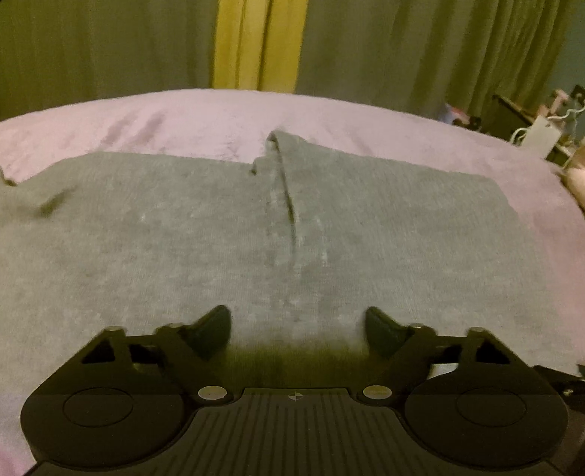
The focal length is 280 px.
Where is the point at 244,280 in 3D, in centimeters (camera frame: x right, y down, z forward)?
(-2.8, 2.5, 15.7)

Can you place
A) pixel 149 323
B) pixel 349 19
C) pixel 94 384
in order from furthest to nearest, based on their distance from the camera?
pixel 349 19
pixel 149 323
pixel 94 384

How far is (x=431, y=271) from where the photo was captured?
0.587 ft

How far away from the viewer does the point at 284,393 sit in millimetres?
60

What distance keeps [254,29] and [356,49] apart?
0.41 m

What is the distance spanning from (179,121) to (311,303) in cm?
26.6

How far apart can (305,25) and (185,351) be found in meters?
1.13

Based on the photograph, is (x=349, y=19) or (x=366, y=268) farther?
(x=349, y=19)

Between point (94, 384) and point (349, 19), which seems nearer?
point (94, 384)

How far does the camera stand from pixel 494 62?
91.8 centimetres

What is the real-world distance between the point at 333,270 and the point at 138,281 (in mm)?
118

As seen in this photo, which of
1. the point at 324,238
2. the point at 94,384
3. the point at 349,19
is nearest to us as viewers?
the point at 94,384

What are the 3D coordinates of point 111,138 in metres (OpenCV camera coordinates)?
(-0.217, -0.122, 0.263)

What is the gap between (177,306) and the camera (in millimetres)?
138

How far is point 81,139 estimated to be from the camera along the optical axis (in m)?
0.26

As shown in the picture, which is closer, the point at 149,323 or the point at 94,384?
the point at 94,384

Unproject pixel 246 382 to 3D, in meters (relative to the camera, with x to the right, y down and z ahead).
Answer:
(-0.022, 0.069, 0.118)

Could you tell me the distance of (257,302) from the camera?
5.92 inches

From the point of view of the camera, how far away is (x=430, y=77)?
0.97 meters

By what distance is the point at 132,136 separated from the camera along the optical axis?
0.27m

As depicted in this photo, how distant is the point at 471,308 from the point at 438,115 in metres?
1.28

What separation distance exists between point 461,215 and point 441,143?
0.720 feet

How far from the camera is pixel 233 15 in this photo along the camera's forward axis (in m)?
0.77
